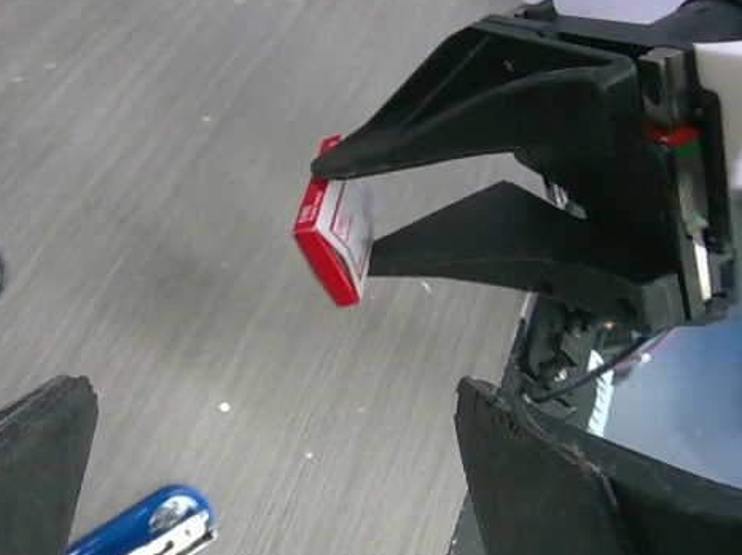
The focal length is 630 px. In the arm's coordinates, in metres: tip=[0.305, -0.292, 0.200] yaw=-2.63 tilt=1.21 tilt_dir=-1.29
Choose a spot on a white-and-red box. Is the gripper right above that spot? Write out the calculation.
White-and-red box: pixel (333, 231)
Where the gripper would land: (77, 441)
Error right in the picture ≈ 0.052 m
Error up in the picture ≈ 0.067 m
Picture right, in the arm's axes = (cos(yaw), sin(yaw)) = (cos(-2.63), sin(-2.63)) = (-0.872, -0.490)
Picture up, in the arm's axes = (-sin(yaw), cos(yaw)) = (0.490, -0.872)
Move = error right * picture right + error up * picture up = 0.052 * (-0.872, -0.490) + 0.067 * (0.490, -0.872) = (-0.013, -0.084) m
Goal = tip + move = (0.305, -0.292) + (-0.013, -0.084) = (0.292, -0.376) m
Length of the move = sqrt((-0.013)^2 + (-0.084)^2) = 0.085 m
Lined up (within 0.02 m)? 0.085 >= 0.02, so no
